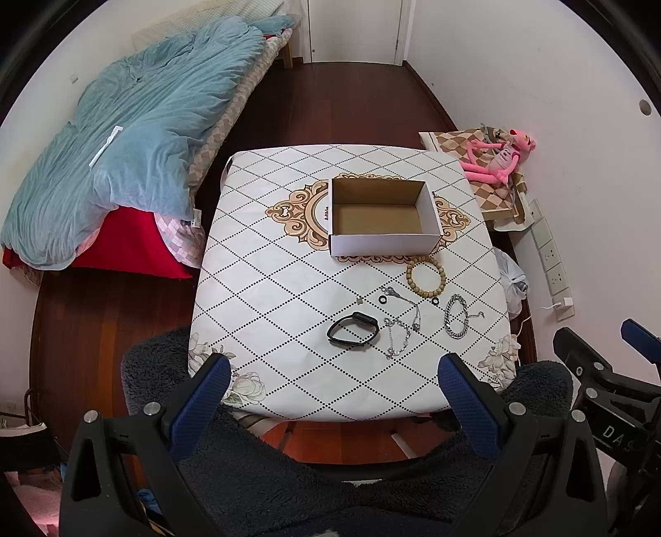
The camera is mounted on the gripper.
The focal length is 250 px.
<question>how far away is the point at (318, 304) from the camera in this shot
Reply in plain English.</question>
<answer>About 16.0 in from the camera.</answer>
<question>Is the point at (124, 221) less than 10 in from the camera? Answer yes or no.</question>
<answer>No.</answer>
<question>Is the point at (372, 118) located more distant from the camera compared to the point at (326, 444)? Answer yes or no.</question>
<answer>Yes.</answer>
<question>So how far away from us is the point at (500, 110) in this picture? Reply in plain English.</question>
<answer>Estimated at 29.3 in.</answer>
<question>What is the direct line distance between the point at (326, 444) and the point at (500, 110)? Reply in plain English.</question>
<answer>It comes to 58.3 in.</answer>
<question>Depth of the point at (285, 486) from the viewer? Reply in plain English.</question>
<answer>It's about 10.1 in away.</answer>
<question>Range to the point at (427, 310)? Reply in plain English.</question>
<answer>I'd estimate 15.8 in.</answer>
